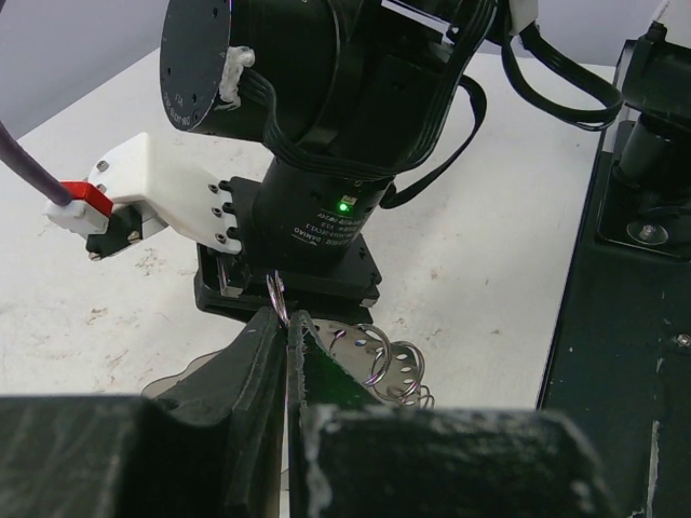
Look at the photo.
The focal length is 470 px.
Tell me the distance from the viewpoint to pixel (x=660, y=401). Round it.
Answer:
32 cm.
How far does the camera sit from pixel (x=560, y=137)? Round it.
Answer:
53 cm.
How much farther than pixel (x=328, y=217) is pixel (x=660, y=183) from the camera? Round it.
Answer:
22 cm.
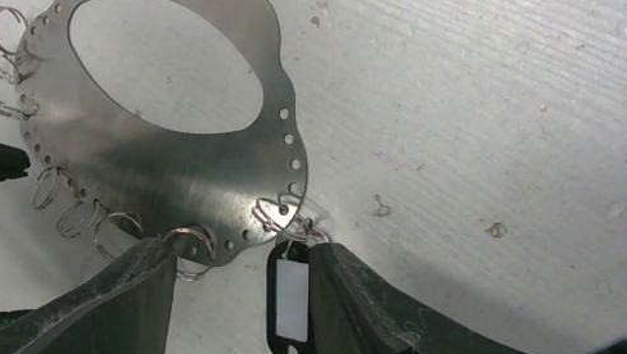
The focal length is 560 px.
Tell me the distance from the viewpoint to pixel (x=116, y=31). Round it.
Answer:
24 cm.
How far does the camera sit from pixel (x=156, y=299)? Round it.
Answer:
13 cm.
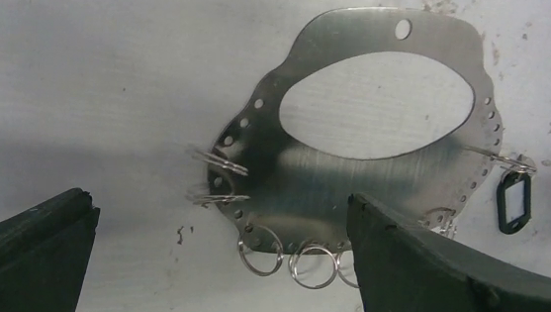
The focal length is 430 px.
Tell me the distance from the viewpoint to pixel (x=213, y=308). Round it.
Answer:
20 cm.
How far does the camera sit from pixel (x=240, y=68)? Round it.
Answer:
16 cm.
